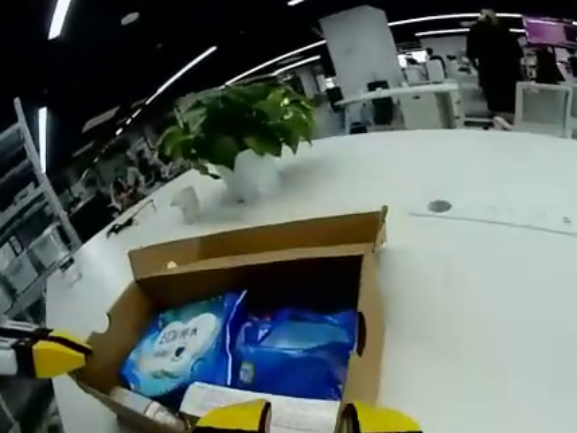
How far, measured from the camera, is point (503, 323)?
0.19 meters

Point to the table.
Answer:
(562, 288)

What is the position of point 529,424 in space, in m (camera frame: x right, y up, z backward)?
(0.170, -0.135, -0.103)

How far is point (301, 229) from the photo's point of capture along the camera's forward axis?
1.293ft

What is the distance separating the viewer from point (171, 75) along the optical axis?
499.3cm

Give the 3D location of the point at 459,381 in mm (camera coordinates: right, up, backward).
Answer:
(133, -122, -163)

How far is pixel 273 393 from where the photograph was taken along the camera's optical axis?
16.7cm

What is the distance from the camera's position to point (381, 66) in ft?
15.30

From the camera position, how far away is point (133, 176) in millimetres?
5377

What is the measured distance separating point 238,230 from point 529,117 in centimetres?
196.0

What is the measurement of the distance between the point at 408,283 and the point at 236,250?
26.3 cm

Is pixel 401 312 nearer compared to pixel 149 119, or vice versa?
pixel 401 312

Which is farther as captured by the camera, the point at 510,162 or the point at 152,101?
the point at 152,101

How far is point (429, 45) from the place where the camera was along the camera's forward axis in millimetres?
4742

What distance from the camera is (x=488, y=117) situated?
2156 mm

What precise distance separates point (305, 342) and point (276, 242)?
0.23 meters

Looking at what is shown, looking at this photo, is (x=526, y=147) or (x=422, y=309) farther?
(x=526, y=147)

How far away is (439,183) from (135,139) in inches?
251.67
